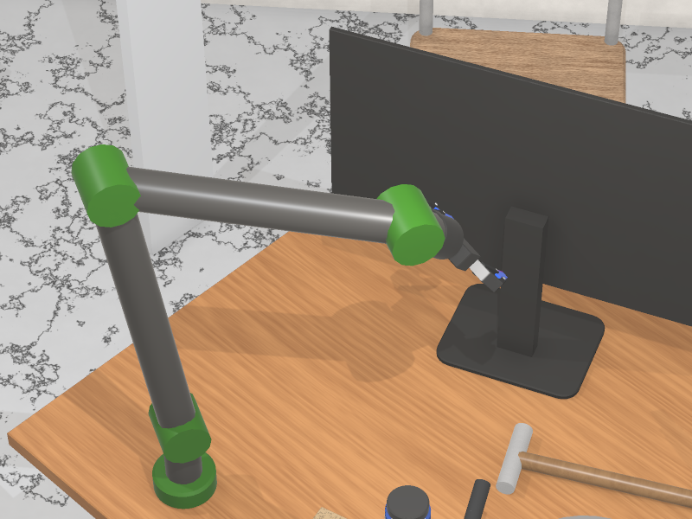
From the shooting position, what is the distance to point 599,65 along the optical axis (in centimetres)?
435.8

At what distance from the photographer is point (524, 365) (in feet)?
10.362

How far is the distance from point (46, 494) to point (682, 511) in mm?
1603

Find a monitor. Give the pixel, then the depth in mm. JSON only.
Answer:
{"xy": [522, 198], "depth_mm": 2988}

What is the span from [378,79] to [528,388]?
0.526 m

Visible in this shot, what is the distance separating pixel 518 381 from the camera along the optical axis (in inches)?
123.53

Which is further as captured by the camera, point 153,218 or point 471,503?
point 153,218

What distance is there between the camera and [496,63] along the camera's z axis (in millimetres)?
4363

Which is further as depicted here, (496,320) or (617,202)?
(496,320)

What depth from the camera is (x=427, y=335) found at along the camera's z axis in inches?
126.54

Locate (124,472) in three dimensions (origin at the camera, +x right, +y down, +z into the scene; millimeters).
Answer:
(-313, 301, 3038)

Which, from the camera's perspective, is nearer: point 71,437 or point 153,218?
point 71,437

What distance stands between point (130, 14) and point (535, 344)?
134.3 cm

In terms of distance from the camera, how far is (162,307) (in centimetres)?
273.1

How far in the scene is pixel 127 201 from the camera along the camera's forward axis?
2548 millimetres

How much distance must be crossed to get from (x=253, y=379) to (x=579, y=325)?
493mm

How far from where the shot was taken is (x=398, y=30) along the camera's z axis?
514.6cm

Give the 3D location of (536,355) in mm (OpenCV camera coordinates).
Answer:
(281, 142, 3171)
